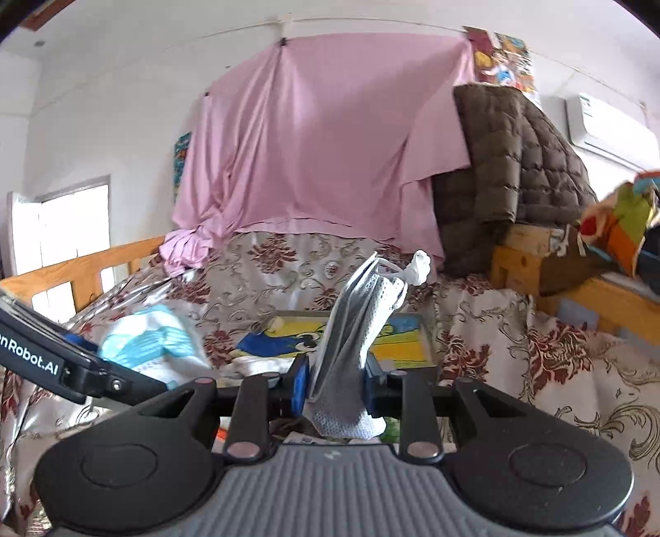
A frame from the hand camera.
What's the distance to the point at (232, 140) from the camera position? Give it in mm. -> 1192 millimetres
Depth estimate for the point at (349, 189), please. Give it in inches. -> 46.8 inches
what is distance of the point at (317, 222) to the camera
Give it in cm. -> 102.6 centimetres
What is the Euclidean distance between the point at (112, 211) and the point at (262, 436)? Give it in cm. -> 184.8 centimetres
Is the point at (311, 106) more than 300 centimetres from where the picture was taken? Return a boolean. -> false
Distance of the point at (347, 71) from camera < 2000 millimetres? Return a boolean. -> true
